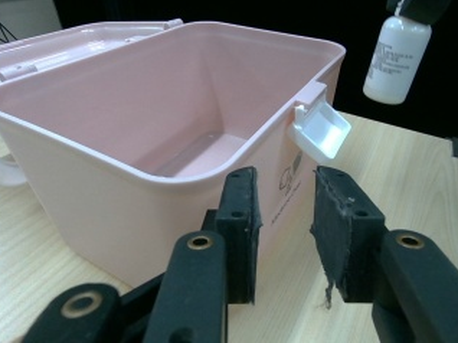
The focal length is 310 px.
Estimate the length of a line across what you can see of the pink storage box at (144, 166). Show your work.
Physical size ≈ 19.2 cm
Opposite edges: (41, 200), (328, 106)
Apparent size = √((328 − 41)² + (200 − 106)²) = 302 px
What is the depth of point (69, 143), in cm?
13.4
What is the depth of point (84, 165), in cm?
13.8
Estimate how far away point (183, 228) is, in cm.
13.1
